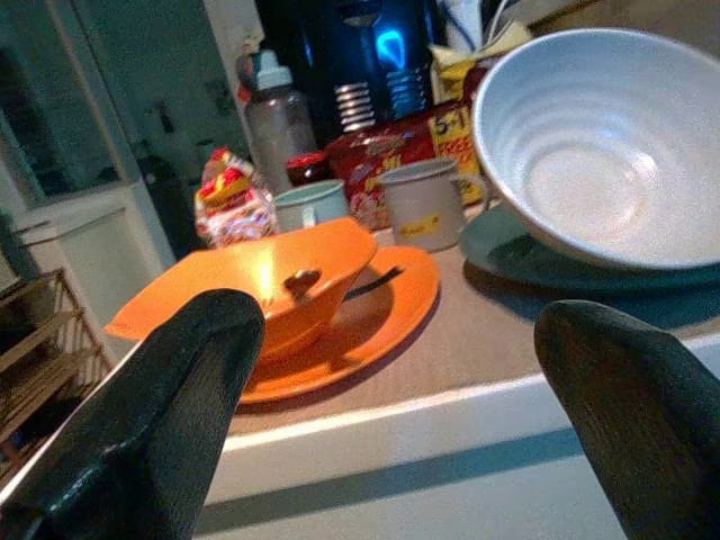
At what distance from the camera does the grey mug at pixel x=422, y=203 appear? approximately 43.5 centimetres
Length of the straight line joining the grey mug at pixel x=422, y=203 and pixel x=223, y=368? approximately 37.3 centimetres
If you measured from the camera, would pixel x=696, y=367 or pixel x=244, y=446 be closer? pixel x=696, y=367
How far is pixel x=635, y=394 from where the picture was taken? approximately 6.9 centimetres
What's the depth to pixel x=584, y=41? approximately 29.5 centimetres
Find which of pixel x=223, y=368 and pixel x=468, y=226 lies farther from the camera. pixel x=468, y=226
